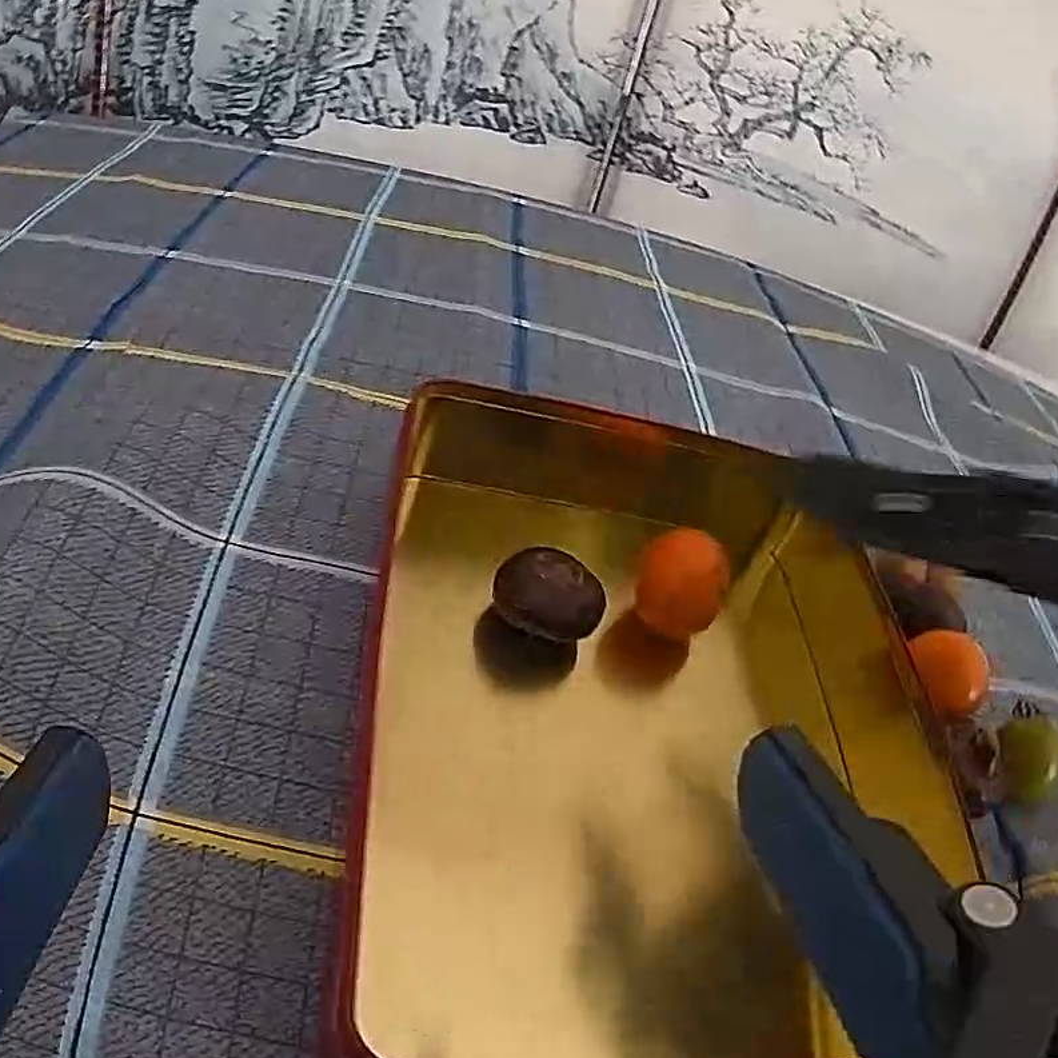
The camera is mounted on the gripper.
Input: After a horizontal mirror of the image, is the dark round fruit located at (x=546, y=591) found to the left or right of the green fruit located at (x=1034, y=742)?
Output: right
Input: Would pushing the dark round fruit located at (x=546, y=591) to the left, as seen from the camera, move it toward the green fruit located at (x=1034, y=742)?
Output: no
